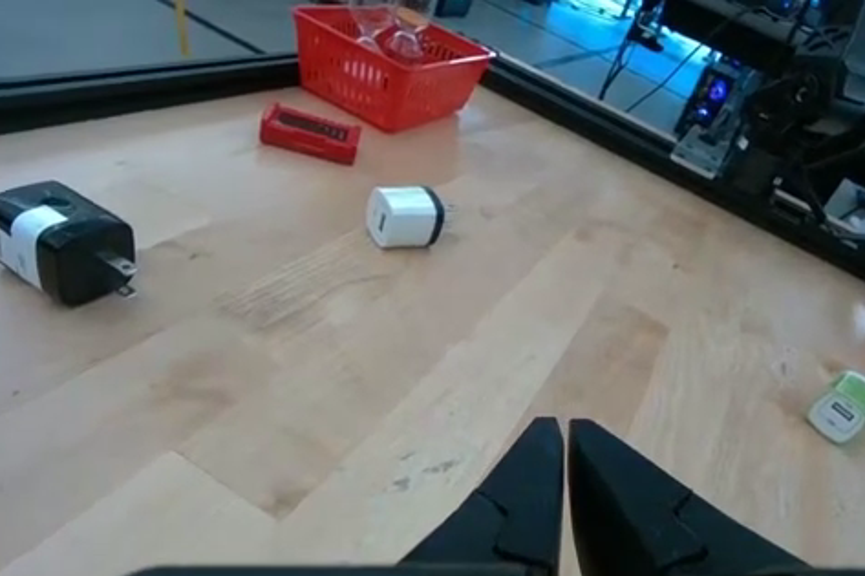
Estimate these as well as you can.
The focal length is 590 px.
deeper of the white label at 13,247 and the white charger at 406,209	the white charger
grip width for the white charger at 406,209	44 millimeters
